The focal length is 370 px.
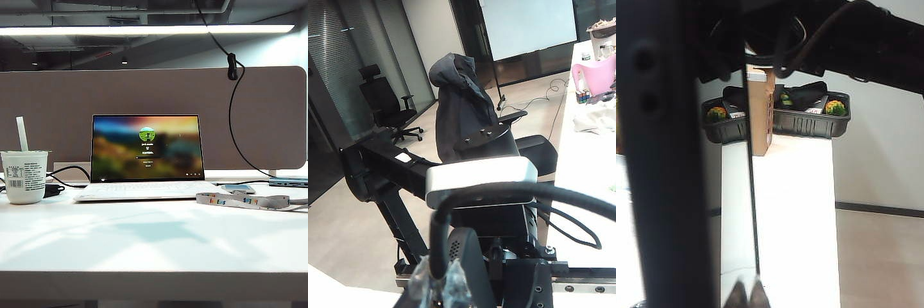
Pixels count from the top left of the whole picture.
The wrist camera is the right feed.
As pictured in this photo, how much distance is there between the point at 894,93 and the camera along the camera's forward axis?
2171 mm

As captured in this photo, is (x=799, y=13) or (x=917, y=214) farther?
(x=917, y=214)

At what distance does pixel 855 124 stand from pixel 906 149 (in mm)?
356

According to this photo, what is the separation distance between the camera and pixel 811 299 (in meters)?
0.659

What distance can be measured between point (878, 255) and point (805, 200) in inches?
49.51

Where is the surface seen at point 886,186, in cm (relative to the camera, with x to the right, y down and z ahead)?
(75.8, 21.4, 240.3)

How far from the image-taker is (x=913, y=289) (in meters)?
1.829

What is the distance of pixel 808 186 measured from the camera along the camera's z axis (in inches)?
43.10

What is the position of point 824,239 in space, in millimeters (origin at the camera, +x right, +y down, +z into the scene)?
(124, 194, 838)

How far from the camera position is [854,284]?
1.838m

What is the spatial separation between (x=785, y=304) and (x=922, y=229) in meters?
1.956

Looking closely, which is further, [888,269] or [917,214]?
[917,214]

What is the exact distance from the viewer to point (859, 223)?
238.4cm

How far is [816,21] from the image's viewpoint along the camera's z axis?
9.45 inches

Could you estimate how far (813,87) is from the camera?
5.759ft

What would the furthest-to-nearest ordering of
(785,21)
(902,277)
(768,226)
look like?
(902,277) > (768,226) > (785,21)

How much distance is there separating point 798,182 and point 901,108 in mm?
1331
